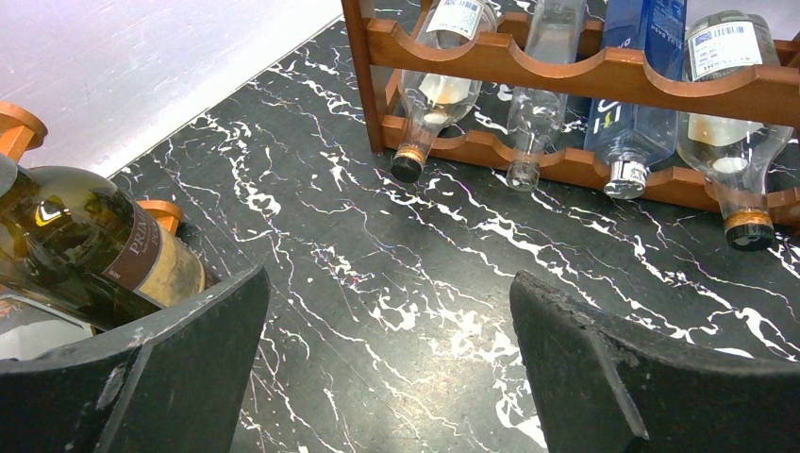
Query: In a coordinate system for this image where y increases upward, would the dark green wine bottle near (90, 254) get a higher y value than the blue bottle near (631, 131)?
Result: No
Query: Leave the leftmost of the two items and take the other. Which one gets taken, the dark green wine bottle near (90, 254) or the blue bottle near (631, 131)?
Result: The blue bottle
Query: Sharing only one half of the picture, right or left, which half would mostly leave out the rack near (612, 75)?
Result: Left
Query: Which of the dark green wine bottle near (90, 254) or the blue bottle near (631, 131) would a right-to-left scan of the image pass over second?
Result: The dark green wine bottle
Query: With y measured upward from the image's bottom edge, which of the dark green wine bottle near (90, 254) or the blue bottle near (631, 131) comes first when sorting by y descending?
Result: The blue bottle
